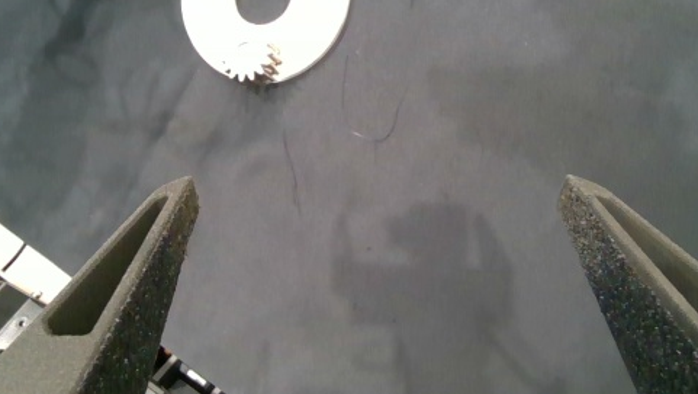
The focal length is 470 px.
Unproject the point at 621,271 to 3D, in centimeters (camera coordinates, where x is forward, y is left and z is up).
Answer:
(9.8, -5.6, -1.5)

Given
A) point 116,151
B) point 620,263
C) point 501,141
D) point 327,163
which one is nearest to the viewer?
point 620,263

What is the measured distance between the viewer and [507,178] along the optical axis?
343mm

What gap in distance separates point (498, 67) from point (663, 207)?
147mm

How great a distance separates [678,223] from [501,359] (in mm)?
152

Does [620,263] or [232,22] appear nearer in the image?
[620,263]

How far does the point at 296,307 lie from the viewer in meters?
0.37

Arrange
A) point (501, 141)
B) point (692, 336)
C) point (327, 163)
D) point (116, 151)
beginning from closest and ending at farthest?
point (692, 336) → point (501, 141) → point (327, 163) → point (116, 151)

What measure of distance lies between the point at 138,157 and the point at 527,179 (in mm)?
312

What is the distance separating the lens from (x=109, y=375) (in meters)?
0.08

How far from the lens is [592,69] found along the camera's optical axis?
1.095 ft

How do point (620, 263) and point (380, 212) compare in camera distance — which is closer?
point (620, 263)

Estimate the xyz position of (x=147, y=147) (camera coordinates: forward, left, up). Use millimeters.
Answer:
(394, 171, 42)

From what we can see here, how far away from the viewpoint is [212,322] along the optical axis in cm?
38.3

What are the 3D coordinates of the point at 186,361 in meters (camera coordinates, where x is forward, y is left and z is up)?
(0.386, 0.137, -0.138)

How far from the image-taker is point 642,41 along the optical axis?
32.9 centimetres

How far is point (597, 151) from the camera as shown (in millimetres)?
333

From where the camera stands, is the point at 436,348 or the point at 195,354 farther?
the point at 195,354

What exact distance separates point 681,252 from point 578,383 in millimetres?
282

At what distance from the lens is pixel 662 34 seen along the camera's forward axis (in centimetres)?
32.6

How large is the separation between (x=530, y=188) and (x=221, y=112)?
245 millimetres

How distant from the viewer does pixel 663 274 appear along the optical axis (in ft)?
0.32

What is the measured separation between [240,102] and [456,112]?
0.17 m
